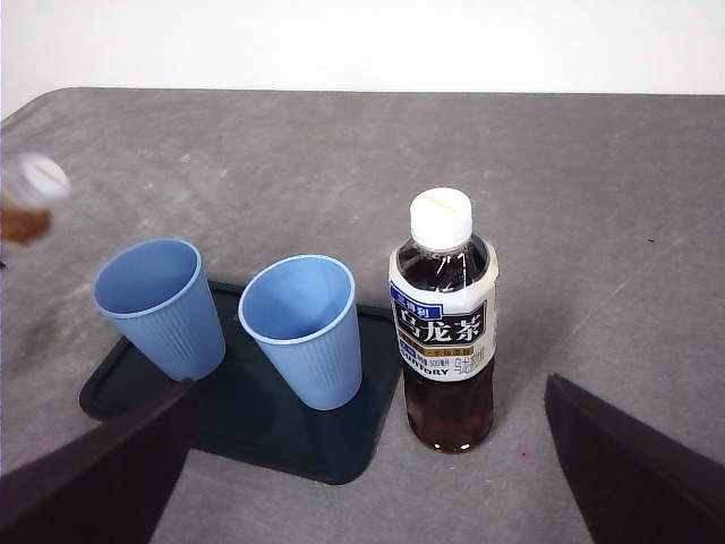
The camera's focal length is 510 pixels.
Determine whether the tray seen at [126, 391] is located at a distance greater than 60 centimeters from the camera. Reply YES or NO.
NO

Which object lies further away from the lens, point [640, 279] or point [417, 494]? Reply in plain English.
Point [640, 279] is more distant.

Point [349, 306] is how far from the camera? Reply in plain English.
That's 34.3 centimeters.

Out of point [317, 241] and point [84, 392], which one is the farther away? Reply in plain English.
My answer is point [317, 241].

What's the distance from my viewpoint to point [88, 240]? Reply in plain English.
I'd estimate 61.1 centimeters.

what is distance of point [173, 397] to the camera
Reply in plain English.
Approximately 11.0 centimeters.

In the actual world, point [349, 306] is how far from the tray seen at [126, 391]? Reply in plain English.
About 24.0 centimeters.

